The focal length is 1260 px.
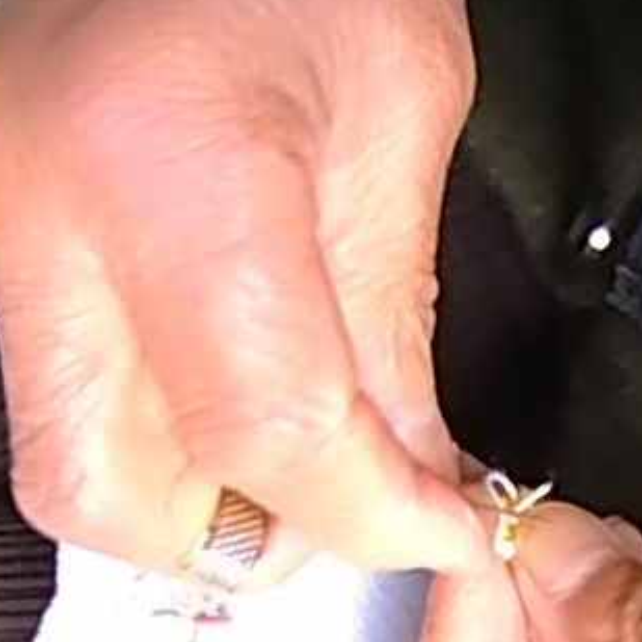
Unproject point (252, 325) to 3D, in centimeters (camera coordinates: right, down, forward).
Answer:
(-0.8, 0.0, 13.6)

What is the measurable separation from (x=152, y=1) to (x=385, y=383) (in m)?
0.059

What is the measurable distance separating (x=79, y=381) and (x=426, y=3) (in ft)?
0.206

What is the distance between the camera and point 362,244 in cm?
16.0

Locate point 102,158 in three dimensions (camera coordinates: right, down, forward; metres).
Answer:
(-0.023, -0.017, 0.133)

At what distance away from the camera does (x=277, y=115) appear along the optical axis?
0.137 metres

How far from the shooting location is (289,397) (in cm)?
13.9

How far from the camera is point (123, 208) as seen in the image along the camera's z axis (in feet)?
0.443

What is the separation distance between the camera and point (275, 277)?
0.448ft

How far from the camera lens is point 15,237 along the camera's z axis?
0.471 ft

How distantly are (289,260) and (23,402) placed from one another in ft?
0.124

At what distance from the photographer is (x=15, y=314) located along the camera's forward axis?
0.481 feet

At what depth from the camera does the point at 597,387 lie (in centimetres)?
25.7

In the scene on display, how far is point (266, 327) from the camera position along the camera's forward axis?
13.7 centimetres

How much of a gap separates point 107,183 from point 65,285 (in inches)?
0.64

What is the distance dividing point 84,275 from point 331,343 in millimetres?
30

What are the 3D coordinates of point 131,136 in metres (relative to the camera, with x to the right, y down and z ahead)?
(-0.020, -0.020, 0.132)
